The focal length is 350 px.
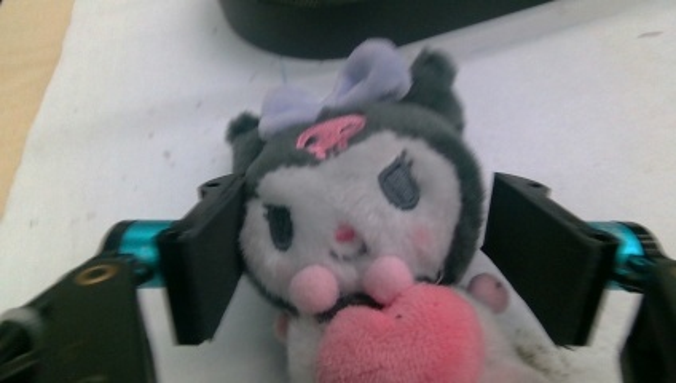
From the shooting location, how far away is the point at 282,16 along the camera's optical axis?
0.159m

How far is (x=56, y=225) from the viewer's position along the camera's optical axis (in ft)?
0.479

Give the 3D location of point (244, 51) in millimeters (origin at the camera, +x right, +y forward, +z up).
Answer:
(-51, 188, 76)

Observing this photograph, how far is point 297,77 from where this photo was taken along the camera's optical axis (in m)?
0.173

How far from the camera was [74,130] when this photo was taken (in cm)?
17.5

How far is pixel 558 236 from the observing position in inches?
2.82

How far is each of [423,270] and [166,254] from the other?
0.054 metres

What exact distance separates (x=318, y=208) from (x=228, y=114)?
0.357 feet

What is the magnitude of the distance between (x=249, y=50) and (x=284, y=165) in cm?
13.1

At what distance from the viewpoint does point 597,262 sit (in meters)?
0.064

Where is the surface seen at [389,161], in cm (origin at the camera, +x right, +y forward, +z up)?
(1.2, 8.0, 0.7)

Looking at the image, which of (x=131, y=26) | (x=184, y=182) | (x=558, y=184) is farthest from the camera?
(x=131, y=26)

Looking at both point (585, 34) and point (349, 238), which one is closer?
point (349, 238)

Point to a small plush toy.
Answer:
(357, 216)

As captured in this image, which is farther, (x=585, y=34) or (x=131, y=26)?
(x=131, y=26)

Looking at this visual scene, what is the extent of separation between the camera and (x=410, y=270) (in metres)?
0.076

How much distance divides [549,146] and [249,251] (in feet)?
0.397

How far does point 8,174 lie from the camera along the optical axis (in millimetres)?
166
